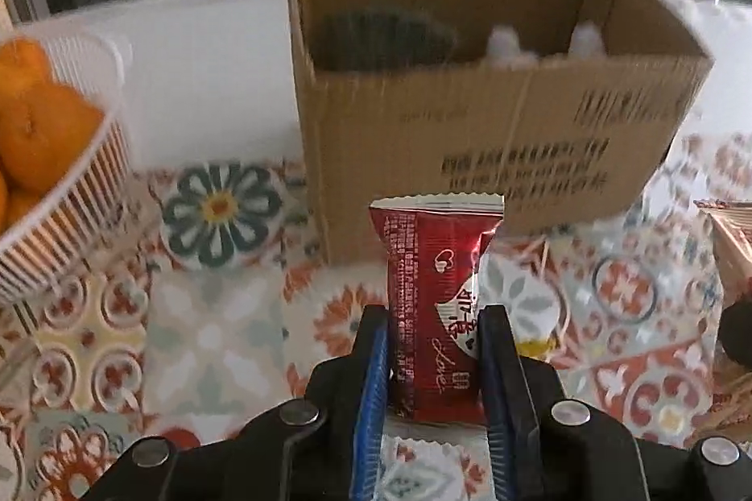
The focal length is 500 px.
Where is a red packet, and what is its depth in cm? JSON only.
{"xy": [439, 292], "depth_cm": 11.3}
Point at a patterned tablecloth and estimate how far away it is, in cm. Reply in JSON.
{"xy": [214, 341], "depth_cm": 27.5}
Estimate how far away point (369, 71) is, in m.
0.33
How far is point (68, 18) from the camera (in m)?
0.48
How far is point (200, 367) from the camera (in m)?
0.26
